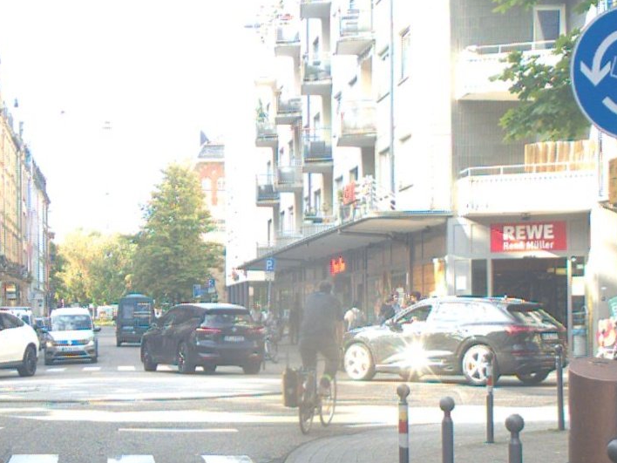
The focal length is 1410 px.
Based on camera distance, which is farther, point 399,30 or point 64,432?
point 399,30

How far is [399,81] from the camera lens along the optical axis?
39.1 metres

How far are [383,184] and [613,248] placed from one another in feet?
19.7

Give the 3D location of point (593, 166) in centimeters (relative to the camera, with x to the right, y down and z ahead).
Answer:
(662, -142, 3409)

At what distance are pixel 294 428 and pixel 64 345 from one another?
28.6m

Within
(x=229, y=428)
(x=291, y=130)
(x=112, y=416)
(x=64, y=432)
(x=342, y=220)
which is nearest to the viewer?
(x=64, y=432)

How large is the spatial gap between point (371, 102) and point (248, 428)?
2790 cm

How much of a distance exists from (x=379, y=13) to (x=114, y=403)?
2316 cm

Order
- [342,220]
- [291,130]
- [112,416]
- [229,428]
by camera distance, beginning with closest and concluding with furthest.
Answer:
1. [229,428]
2. [112,416]
3. [342,220]
4. [291,130]

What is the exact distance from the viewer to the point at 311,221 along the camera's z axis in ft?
166

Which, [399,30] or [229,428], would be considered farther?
[399,30]

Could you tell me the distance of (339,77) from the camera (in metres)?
49.5

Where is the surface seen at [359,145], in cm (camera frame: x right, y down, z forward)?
(155, -256, 4481)

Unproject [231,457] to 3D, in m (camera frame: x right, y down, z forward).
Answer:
(-0.80, 2.23, 14.48)

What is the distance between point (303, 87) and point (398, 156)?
40.8 ft

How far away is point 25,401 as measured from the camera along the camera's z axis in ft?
73.7

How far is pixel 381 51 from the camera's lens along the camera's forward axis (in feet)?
138

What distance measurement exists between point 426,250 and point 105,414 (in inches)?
759

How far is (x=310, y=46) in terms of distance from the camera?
56.1 meters

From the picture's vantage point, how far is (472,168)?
3568 cm

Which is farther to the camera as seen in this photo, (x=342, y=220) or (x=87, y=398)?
(x=342, y=220)

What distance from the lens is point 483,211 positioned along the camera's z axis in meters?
34.6

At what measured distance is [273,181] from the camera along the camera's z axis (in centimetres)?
6867
